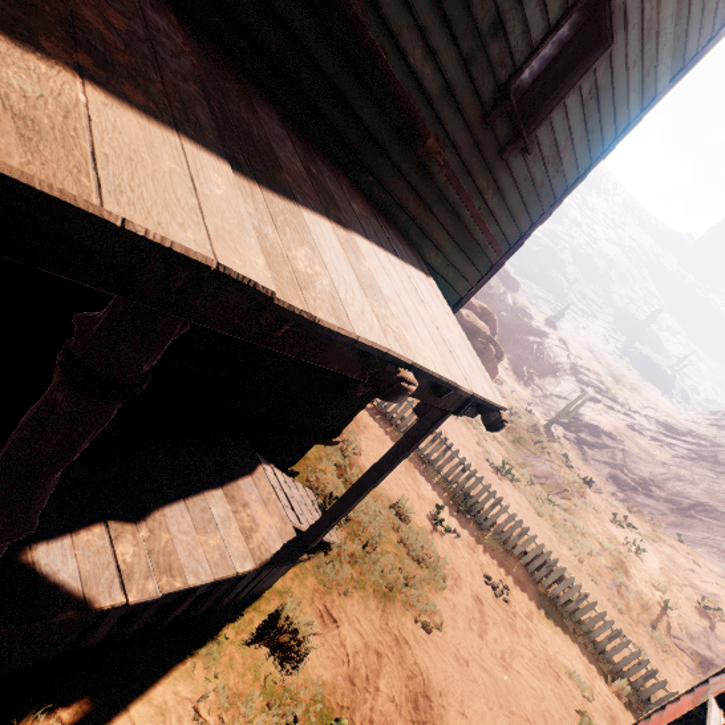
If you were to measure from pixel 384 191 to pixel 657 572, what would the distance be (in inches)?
790

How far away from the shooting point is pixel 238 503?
15.1 feet

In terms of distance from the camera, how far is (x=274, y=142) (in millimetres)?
2557

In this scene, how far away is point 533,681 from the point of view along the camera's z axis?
7.16 metres

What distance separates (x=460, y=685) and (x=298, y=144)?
7322 millimetres

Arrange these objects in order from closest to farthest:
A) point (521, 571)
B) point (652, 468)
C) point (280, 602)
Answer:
point (280, 602), point (521, 571), point (652, 468)

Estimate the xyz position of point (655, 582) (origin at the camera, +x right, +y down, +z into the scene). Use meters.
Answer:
(11.61, 8.70, 15.80)

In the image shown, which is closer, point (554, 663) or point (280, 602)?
point (280, 602)

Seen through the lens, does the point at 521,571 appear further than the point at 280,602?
Yes

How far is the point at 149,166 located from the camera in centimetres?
128

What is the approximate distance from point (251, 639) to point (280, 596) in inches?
28.1

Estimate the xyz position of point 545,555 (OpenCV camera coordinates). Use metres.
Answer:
(4.82, 5.08, 10.69)

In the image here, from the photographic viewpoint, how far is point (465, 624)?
294 inches

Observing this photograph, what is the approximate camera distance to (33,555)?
116 inches

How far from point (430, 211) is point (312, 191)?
2623 millimetres

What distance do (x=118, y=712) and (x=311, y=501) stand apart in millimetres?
3646

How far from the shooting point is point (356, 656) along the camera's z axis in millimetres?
5269

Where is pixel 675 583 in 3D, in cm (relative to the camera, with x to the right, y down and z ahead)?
(1289, 910, 1639)

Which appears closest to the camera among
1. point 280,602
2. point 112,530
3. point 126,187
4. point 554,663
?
point 126,187

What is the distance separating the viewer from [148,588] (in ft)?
10.7

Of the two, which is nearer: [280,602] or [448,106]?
[448,106]

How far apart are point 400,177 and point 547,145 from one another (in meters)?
2.17

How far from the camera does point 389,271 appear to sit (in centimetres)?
308
